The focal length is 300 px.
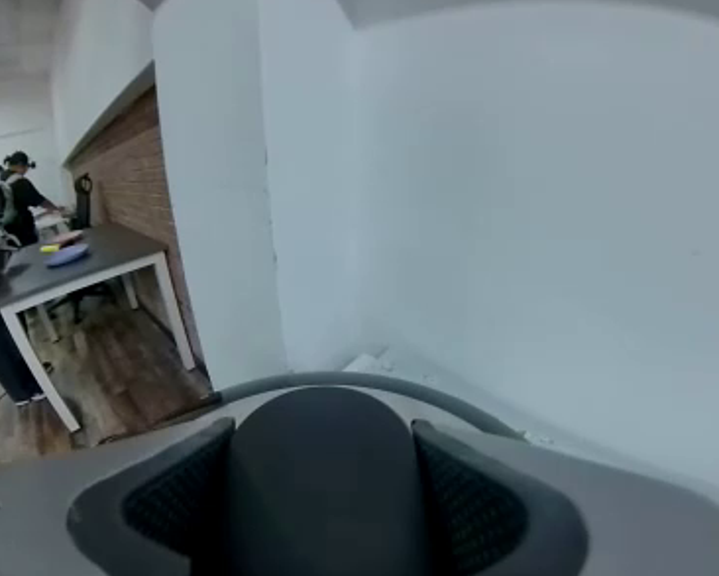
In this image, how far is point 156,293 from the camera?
153.7 centimetres

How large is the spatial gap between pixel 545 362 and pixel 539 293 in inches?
4.46

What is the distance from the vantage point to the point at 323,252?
48.3 centimetres

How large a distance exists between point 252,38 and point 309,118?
0.435 feet

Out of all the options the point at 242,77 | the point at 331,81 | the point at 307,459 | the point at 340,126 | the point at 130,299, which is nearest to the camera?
the point at 307,459

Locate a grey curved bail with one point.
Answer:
[376,380]

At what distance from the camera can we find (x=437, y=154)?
16.24 inches

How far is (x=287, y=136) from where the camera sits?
1.180 ft

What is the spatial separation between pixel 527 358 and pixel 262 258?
1.441 feet

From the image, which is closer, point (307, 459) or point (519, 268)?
point (307, 459)

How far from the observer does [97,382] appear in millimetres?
1294

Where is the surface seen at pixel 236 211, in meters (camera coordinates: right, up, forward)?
(-0.188, 0.119, 0.422)

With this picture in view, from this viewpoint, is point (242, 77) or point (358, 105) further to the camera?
point (358, 105)

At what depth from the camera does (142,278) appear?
5.375 feet

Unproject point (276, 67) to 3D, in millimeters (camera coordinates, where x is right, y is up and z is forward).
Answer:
(-100, 280, 311)

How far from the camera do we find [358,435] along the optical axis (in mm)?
100

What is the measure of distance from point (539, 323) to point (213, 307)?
2.046ft

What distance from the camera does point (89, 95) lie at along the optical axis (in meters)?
1.00
